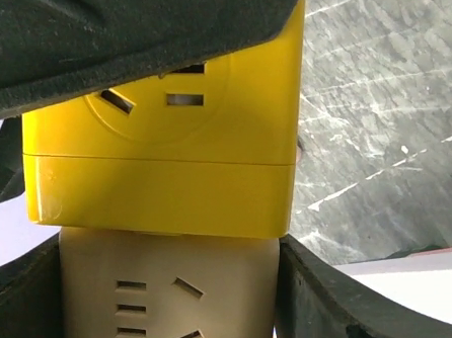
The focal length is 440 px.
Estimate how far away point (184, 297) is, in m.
0.106
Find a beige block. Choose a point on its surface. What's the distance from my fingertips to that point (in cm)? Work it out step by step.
Where the fingertips would meet: pixel (179, 235), depth ≈ 14.9 cm
Beige block: pixel (169, 282), depth ≈ 10.6 cm
Ahead = object depth - fingertip depth = 10.6 - 14.9 = -4.3 cm
Right of the fingertips ≈ -0.1 cm
Down from the fingertips ≈ 0.7 cm
Distance = √(ahead² + right² + down²) = √((-4.3)² + (-0.1)² + 0.7²) = 4.4 cm
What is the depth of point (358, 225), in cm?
47.5
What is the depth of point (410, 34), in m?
0.344
